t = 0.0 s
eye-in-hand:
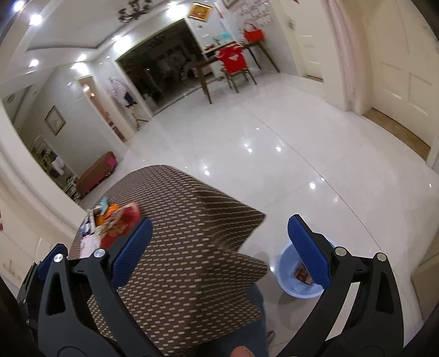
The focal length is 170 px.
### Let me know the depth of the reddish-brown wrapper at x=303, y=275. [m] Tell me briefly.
The reddish-brown wrapper at x=303, y=275 sits about 0.59 meters away.

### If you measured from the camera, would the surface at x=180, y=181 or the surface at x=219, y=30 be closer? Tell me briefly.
The surface at x=180, y=181 is closest.

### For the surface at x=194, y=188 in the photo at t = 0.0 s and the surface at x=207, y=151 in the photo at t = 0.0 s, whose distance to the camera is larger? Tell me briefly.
It's the surface at x=207, y=151 in the photo at t = 0.0 s.

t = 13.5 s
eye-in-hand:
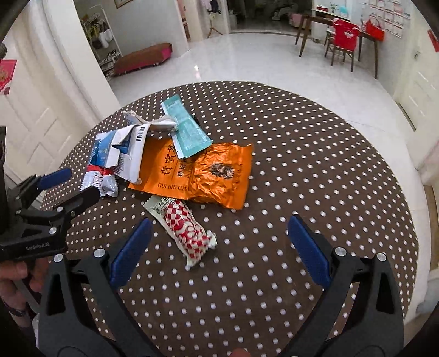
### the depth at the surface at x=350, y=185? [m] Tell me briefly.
It's about 0.11 meters away.

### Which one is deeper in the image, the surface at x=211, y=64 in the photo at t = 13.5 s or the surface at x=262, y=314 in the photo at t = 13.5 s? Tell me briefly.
That would be the surface at x=211, y=64 in the photo at t = 13.5 s.

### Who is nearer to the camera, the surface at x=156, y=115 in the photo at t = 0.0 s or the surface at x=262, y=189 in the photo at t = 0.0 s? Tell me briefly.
Should be the surface at x=262, y=189 in the photo at t = 0.0 s.

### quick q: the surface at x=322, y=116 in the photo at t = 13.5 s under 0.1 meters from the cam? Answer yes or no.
No.

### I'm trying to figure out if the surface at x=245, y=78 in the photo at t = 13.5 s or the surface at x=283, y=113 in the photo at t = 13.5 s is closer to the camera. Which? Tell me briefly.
the surface at x=283, y=113 in the photo at t = 13.5 s

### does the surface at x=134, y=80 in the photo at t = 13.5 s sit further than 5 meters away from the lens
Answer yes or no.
No.

